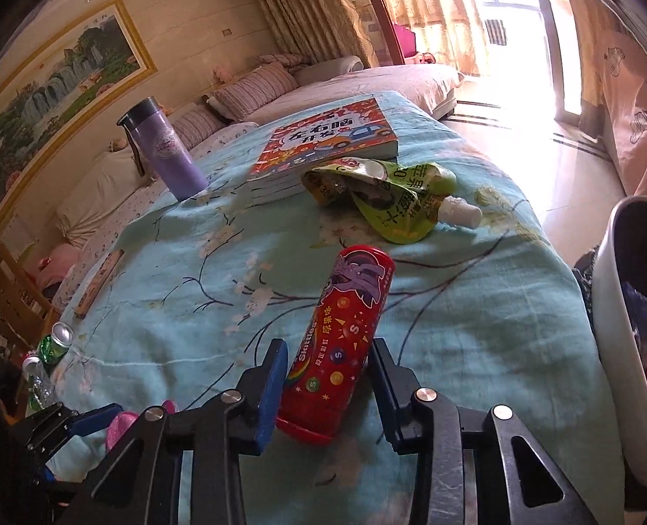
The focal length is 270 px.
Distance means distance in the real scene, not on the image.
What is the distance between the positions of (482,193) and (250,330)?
0.191 metres

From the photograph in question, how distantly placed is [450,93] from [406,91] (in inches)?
24.24

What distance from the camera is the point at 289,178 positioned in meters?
0.256

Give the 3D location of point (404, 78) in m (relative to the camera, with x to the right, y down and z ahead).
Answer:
(0.422, -0.984, 1.116)

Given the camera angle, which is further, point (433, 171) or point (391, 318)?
point (433, 171)

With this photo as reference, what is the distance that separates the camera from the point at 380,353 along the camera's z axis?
0.340 ft

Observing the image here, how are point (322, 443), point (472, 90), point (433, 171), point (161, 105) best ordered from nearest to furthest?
point (322, 443) < point (433, 171) < point (161, 105) < point (472, 90)

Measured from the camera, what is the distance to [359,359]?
0.108 metres

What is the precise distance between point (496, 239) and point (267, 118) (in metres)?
1.757

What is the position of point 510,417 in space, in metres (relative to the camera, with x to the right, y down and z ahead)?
(0.058, 0.047, 0.057)

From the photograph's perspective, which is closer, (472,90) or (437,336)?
(437,336)

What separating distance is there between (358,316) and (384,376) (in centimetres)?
3.0

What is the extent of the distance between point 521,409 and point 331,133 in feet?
1.018

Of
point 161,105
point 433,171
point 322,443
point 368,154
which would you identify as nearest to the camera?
point 322,443

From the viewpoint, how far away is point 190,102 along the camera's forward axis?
186.2 centimetres

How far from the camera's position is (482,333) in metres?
0.109

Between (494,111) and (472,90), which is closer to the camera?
(494,111)

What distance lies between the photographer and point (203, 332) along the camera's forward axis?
0.182 m

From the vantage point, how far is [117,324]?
0.791ft

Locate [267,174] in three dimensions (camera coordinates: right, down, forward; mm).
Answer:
(-58, -91, 261)

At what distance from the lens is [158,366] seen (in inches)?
6.81

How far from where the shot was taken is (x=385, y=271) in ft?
0.410

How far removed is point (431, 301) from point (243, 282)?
5.55 inches
